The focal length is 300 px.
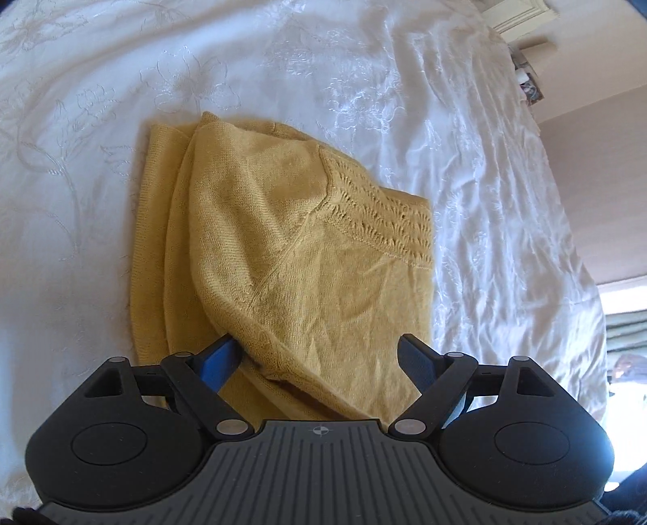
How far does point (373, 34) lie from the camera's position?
33.6 cm

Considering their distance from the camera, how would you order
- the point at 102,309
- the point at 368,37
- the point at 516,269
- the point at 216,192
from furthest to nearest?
1. the point at 516,269
2. the point at 368,37
3. the point at 216,192
4. the point at 102,309

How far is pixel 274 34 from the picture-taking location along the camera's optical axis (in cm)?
22.2

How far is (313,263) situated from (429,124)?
0.280 metres

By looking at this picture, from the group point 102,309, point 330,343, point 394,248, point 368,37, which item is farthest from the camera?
point 368,37

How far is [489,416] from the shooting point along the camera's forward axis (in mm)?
60

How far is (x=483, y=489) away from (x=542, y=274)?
0.631 metres

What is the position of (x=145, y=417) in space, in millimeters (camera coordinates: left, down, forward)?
(43, 36, 59)

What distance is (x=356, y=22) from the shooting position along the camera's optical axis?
1.049ft

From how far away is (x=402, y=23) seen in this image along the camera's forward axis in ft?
1.382

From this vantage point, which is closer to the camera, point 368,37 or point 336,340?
point 336,340

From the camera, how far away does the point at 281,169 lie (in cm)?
18.5

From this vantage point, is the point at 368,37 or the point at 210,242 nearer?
the point at 210,242

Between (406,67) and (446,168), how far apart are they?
17.2 centimetres

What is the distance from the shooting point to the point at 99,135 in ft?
0.436

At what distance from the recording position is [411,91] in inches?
13.40

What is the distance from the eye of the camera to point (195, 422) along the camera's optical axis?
0.065m

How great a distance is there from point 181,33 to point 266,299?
0.730ft

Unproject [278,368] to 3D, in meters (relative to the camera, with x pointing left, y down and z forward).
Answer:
(0.019, 0.043, 0.126)

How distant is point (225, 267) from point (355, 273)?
9.2 cm

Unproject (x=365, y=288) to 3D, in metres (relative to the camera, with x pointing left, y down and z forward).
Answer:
(-0.032, 0.013, 0.213)

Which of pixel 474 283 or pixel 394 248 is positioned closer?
pixel 394 248

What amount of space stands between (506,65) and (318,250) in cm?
131.7
